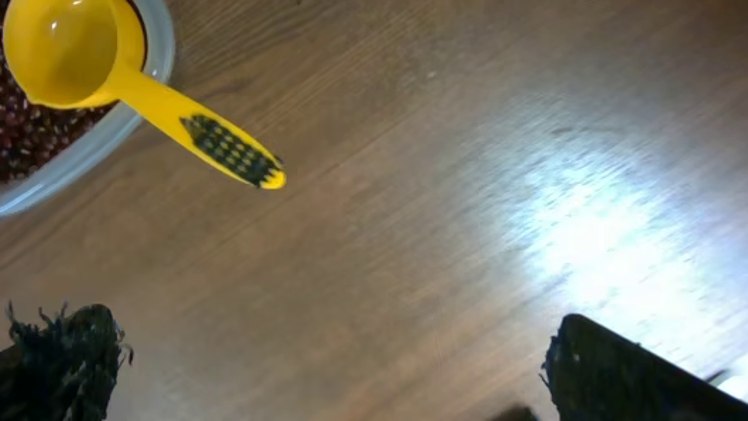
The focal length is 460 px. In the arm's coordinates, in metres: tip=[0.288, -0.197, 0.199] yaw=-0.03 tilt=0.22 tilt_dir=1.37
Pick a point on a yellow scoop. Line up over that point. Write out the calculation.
Yellow scoop: pixel (71, 38)
Spot straight below the gripper: (328, 152)
Offset right in the picture ≈ -0.130 m
Offset up in the picture ≈ 0.068 m
Picture right, in the arm's axes = (cos(yaw), sin(yaw)) = (cos(-0.03), sin(-0.03)) = (1.000, -0.030)
Picture up, in the arm's axes = (-sin(yaw), cos(yaw)) = (0.030, 1.000)
Move = offset right × picture right + offset up × picture up = -0.130 × (1.000, -0.030) + 0.068 × (0.030, 1.000) = (-0.128, 0.072) m
Target = tip + move = (0.288, -0.197) + (-0.128, 0.072) = (0.160, -0.125) m
Length of the move = √((-0.128)² + 0.072²) = 0.147 m
Lined up before the move (within 0.02 m)? 0.147 ≥ 0.02, so no
